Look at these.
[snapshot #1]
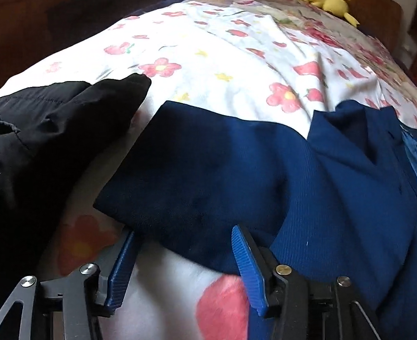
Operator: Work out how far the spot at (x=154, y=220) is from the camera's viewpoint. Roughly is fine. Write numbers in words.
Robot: Eleven centimetres.
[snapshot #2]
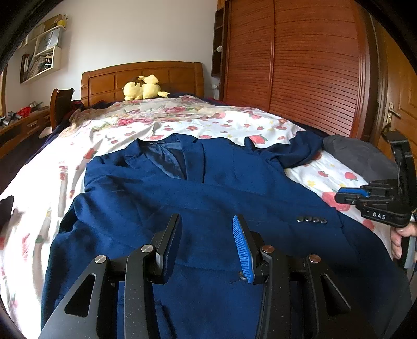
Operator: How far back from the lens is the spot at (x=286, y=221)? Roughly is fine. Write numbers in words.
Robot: Twenty-one centimetres.
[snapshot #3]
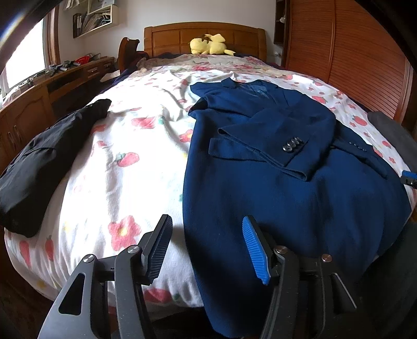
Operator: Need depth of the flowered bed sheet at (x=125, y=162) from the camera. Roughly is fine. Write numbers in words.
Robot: Eighteen centimetres.
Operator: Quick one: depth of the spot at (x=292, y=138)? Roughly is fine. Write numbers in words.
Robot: Nineteen centimetres.
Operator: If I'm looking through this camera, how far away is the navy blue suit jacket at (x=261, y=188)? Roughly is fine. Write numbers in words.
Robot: Fourteen centimetres.
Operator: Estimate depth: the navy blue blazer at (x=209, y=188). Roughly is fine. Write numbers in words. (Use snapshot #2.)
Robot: Twenty-seven centimetres.
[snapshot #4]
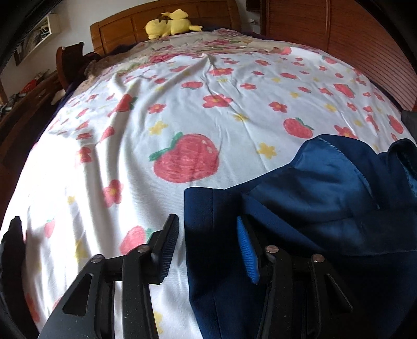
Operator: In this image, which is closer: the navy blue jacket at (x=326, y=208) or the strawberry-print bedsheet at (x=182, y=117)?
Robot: The navy blue jacket.
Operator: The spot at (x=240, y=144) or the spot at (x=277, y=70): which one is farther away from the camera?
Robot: The spot at (x=277, y=70).
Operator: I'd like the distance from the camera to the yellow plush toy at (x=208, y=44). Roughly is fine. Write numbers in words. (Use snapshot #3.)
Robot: One hundred thirty-four centimetres.
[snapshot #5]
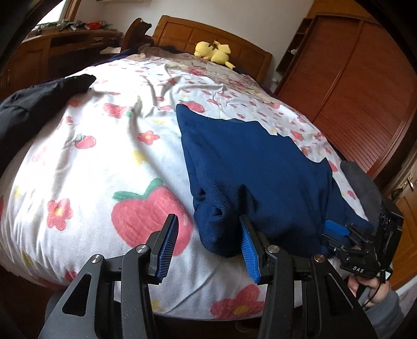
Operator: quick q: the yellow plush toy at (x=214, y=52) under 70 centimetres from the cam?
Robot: No.
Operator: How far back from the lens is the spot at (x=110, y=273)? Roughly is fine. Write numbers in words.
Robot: Six centimetres.
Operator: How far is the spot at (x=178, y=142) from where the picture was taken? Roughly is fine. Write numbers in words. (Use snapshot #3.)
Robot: Twenty centimetres.
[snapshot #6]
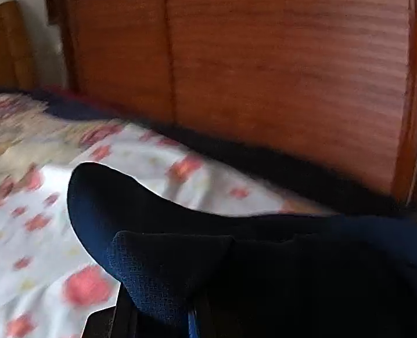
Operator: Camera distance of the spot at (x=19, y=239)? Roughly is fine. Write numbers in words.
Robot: Forty-eight centimetres.
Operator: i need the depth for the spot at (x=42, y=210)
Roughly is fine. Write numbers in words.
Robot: Fifty-five centimetres.
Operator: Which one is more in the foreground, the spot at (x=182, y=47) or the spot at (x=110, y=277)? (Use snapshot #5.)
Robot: The spot at (x=110, y=277).
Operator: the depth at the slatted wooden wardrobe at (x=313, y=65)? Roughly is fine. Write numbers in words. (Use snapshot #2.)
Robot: Sixty centimetres.
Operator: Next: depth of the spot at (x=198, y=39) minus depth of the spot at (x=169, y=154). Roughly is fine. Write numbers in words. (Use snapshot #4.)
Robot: Sixty-one centimetres.
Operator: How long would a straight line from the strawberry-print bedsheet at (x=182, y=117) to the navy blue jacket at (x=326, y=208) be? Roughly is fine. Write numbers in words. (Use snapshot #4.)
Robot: Twenty-two centimetres.
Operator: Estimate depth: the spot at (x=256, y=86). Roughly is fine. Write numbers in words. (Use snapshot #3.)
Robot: Forty-three centimetres.
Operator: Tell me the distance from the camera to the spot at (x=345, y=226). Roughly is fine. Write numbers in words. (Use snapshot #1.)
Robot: Twelve centimetres.
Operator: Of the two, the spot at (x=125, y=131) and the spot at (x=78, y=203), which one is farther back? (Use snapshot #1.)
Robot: The spot at (x=125, y=131).
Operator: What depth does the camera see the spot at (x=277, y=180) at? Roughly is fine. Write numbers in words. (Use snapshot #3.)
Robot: Fourteen centimetres.
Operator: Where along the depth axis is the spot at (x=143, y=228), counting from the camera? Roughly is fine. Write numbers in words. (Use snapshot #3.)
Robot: Twelve centimetres.
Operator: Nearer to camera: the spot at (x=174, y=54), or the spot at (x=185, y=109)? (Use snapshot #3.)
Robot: The spot at (x=185, y=109).
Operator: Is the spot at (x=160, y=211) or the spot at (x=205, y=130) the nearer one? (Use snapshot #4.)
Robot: The spot at (x=160, y=211).
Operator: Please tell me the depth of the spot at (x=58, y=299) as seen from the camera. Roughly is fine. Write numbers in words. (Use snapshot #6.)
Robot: Thirty-seven centimetres.
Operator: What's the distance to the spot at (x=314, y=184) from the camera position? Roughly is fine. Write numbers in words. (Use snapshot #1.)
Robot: Thirteen centimetres.
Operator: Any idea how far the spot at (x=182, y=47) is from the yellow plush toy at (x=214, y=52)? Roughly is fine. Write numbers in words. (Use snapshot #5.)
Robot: Thirty-nine centimetres.
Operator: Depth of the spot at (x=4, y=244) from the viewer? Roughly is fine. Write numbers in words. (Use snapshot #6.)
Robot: Forty-seven centimetres.
